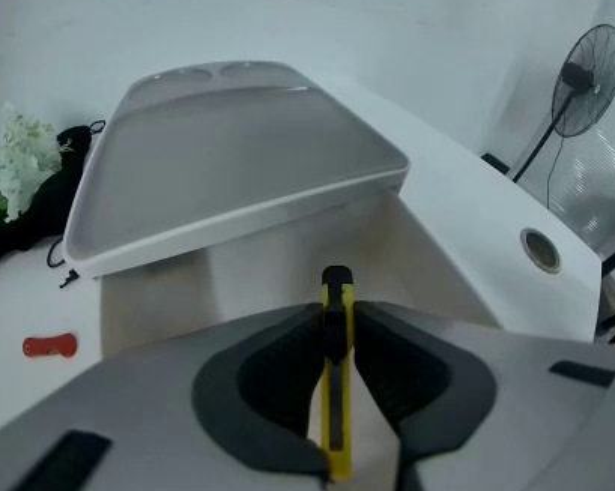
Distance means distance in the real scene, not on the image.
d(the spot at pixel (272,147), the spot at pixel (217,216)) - 6 cm
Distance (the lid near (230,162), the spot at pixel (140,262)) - 7 cm
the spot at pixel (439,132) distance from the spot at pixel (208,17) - 43 cm
